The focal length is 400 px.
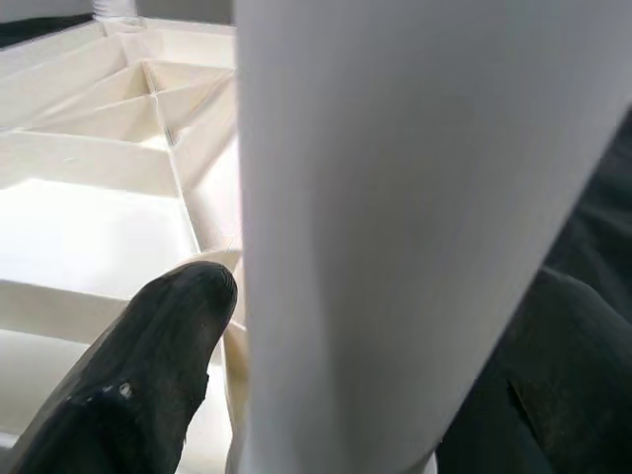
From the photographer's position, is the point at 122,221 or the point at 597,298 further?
the point at 122,221

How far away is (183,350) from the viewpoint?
0.07 m

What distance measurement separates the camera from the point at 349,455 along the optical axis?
67mm

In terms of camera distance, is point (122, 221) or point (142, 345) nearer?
point (142, 345)

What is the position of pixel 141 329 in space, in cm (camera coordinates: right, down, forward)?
(-2.7, 1.5, 6.3)

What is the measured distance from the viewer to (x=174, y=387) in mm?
66

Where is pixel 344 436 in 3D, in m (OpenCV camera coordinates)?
(0.005, 0.033, 0.065)

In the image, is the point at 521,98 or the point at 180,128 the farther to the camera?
the point at 180,128

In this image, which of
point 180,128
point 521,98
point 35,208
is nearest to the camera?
point 521,98

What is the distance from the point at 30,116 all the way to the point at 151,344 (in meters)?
0.26

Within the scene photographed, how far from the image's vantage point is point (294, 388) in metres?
0.07

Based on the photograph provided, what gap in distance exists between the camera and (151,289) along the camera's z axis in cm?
7.2

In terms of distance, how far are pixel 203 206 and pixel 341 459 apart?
161mm

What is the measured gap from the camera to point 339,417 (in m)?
0.06

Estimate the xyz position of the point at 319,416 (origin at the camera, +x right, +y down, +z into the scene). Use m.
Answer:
(0.001, 0.030, 0.066)

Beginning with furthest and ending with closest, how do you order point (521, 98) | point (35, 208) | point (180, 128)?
point (180, 128), point (35, 208), point (521, 98)

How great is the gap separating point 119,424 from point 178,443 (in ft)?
0.05

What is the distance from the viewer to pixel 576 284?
0.07 metres

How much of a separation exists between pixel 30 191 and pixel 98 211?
38 millimetres

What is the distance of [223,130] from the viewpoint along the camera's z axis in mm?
278

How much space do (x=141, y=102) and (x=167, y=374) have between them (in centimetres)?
26.0

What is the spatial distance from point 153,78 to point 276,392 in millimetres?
321

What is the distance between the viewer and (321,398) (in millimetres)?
65
